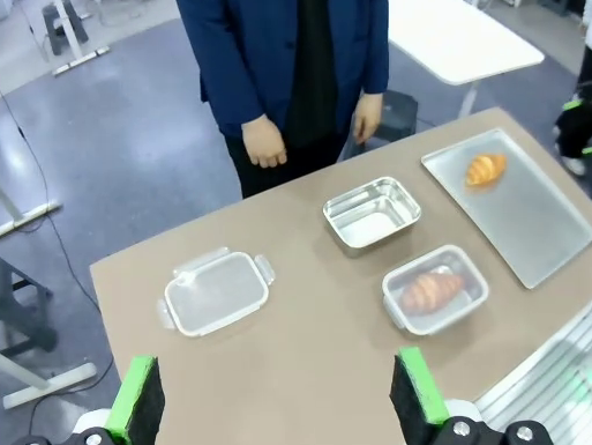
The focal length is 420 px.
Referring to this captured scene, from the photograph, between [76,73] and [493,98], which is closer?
[493,98]

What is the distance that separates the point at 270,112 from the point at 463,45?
2.961 feet

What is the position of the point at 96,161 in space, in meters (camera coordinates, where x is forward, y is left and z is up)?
(2.227, 1.152, 0.368)

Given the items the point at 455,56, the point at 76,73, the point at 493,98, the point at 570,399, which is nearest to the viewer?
the point at 570,399

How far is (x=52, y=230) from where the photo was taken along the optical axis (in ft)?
6.418

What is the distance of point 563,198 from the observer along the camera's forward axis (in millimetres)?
928

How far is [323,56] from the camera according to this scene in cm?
79.2

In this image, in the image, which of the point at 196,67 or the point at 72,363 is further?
the point at 196,67

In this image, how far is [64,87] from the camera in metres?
2.711

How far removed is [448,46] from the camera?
1332 mm

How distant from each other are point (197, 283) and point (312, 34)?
20.88 inches

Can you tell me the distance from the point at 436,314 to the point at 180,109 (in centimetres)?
215.8

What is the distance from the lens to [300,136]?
0.934m

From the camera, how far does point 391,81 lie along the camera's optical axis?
260.0 cm

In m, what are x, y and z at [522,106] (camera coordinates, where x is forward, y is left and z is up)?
(2.532, -1.559, 0.809)

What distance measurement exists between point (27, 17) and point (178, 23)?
7.237 feet

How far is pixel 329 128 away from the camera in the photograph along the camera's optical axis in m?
0.945

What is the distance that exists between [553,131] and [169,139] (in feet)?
8.050

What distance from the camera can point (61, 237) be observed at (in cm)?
192.7

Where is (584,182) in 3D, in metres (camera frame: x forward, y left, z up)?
(2.164, -1.789, 0.274)

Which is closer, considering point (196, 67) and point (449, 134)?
point (449, 134)

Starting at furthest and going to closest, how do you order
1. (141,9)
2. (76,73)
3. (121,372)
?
(141,9) > (76,73) > (121,372)

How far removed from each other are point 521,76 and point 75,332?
10.939 ft
